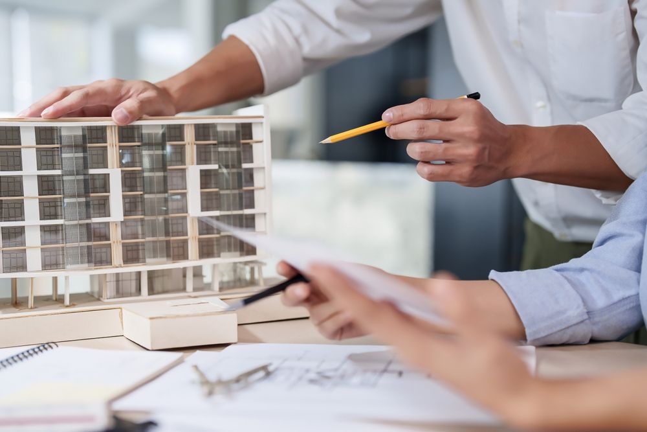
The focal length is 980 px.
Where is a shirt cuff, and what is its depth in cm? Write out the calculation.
Position in the image: (545, 306)
Edge pixels: (491, 271), (587, 341)
Apparent span = √((587 − 491)² + (341 − 271)²) = 119 px
Real span ≈ 11.5 cm
Depth = focal length × real span ÷ apparent span = 980 × 11.5 ÷ 119 = 94.7 cm
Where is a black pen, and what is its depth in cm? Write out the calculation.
Position in the image: (268, 292)
Edge pixels: (229, 308), (305, 276)
Apparent span = √((305 − 229)² + (308 − 276)²) = 82 px
Real span ≈ 7.2 cm
Depth = focal length × real span ÷ apparent span = 980 × 7.2 ÷ 82 = 86.0 cm
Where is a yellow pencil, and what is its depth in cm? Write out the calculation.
Position in the image: (373, 126)
Edge pixels: (319, 143), (479, 94)
Apparent span = √((479 − 319)² + (143 − 94)²) = 167 px
Real span ≈ 17.8 cm
Depth = focal length × real span ÷ apparent span = 980 × 17.8 ÷ 167 = 104.5 cm
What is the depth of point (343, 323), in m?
0.872
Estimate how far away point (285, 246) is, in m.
0.779
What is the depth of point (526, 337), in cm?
94.6
